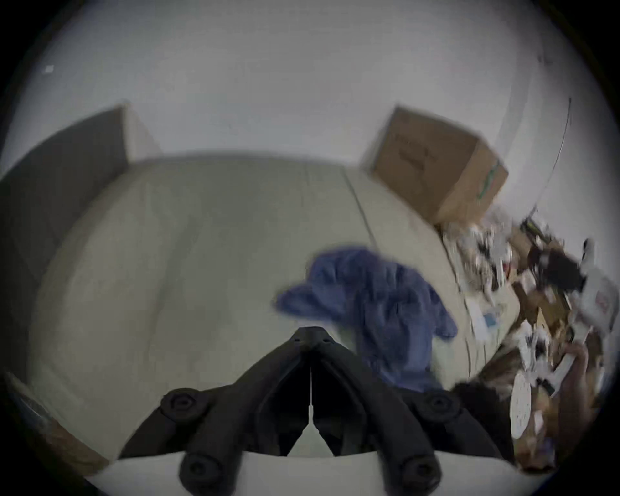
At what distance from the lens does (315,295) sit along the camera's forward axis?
32.7 centimetres

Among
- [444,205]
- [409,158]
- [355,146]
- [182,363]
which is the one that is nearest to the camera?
[182,363]

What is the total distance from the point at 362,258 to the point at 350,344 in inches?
8.02

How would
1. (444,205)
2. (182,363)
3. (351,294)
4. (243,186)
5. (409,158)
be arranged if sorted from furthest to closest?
(409,158) > (444,205) > (243,186) > (351,294) > (182,363)

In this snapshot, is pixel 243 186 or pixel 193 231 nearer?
pixel 193 231

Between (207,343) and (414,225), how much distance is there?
0.79 meters

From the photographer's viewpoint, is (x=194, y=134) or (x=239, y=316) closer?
(x=239, y=316)

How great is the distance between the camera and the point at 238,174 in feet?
2.11

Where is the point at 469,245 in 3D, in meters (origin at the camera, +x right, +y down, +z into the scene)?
(0.663, -0.014, 0.578)

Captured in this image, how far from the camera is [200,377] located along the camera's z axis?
0.19 metres

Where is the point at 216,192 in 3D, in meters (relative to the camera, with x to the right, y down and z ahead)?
(-0.302, -0.183, 0.525)

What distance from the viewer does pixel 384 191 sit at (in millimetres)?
871

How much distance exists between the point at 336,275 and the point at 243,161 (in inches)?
27.29

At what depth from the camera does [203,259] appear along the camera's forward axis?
34.0 cm

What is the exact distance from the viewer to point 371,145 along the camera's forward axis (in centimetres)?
100.7

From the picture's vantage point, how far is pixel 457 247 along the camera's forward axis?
1.989 feet

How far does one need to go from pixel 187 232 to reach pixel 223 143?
2.215 ft

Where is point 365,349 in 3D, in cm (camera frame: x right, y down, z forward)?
(9.4, 17.3, 27.6)

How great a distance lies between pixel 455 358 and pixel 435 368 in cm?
8.2

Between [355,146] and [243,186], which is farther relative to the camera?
[355,146]

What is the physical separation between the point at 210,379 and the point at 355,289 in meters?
0.31

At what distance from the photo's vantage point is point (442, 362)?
0.28 meters

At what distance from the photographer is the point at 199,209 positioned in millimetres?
448
